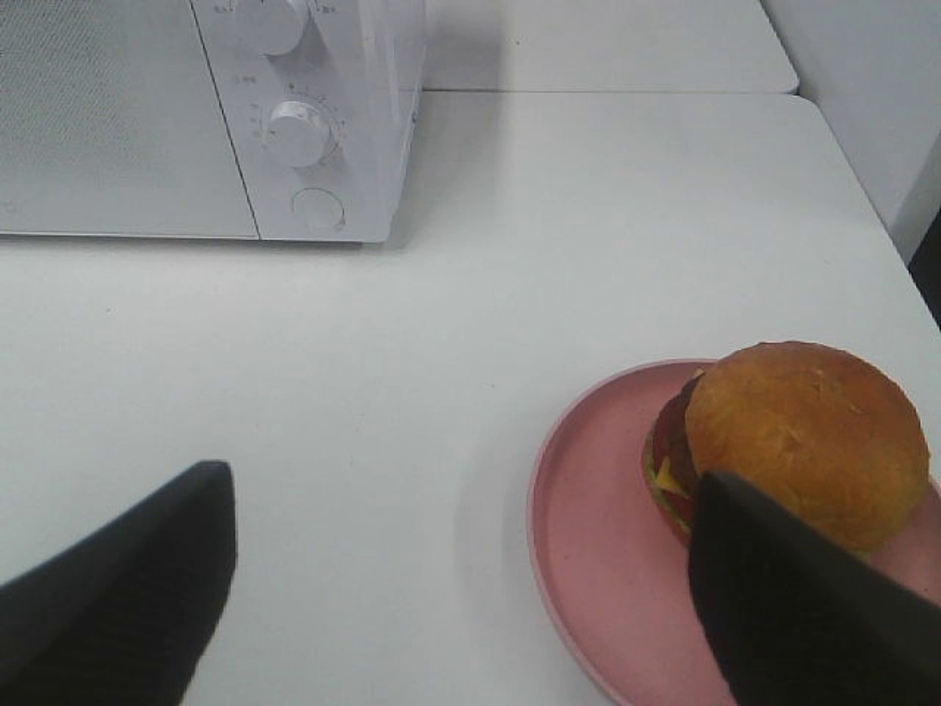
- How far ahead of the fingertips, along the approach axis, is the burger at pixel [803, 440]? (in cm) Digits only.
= 15.6
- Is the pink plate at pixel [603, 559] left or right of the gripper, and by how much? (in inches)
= 2.6 to the right
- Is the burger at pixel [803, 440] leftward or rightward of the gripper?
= right
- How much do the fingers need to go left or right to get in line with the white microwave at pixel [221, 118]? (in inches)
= 5.7 to the left
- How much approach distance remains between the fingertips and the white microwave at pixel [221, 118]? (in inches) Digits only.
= 14.6
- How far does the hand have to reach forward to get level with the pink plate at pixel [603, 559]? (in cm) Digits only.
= 18.9
